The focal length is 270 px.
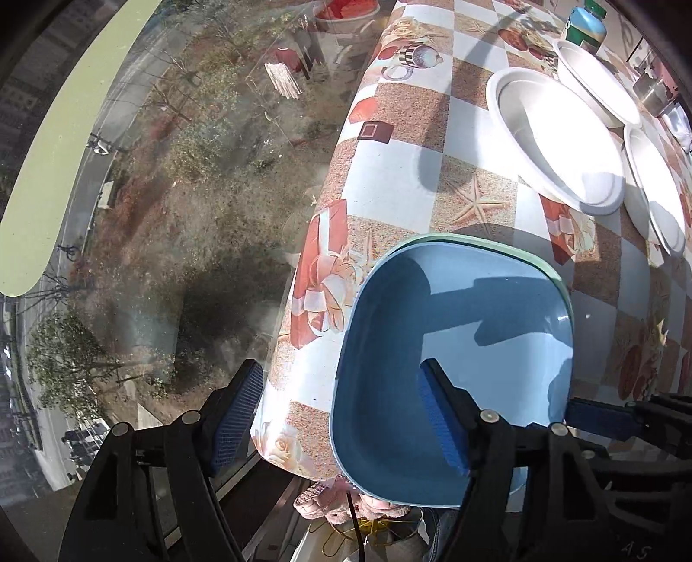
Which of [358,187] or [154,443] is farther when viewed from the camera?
[358,187]

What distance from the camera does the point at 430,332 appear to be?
6.28 inches

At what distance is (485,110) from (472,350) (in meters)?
0.21

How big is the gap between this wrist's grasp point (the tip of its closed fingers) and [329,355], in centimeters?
5.6

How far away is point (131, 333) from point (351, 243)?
1428 mm

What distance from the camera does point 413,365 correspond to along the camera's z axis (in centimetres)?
16.0

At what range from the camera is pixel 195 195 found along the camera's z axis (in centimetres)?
102.8

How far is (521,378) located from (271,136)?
1191 mm

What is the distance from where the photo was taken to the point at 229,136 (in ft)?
3.36

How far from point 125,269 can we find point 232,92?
1.14 meters

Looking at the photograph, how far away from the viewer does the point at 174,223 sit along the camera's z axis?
1.04 meters

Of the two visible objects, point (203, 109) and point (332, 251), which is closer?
point (332, 251)

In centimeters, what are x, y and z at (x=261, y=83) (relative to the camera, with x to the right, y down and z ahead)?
(-42.1, -110.8, 102.5)

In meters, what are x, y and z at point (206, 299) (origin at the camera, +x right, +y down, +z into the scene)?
(-0.540, 0.019, 0.971)

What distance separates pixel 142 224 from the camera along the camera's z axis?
1098 millimetres

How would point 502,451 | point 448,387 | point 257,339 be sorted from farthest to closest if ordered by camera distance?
point 257,339
point 448,387
point 502,451

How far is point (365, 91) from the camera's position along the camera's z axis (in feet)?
0.63

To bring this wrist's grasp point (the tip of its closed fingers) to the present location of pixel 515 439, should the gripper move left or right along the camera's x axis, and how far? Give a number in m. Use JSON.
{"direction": "right", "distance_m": 0.057}

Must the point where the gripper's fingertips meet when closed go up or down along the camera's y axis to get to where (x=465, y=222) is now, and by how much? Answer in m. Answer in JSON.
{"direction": "up", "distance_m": 0.086}

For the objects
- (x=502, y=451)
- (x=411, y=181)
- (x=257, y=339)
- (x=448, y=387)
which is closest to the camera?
(x=502, y=451)

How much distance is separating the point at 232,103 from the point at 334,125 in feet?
2.09

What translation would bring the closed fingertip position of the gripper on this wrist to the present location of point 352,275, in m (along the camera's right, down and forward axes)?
(0.007, -0.048, 0.054)

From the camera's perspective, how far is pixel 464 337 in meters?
0.16

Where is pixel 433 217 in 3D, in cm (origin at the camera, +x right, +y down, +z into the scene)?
(6.4, -5.5, 17.6)

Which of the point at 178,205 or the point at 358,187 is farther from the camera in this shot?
the point at 178,205

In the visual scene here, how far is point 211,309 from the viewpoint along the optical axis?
963mm

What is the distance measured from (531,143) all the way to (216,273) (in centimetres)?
104.7
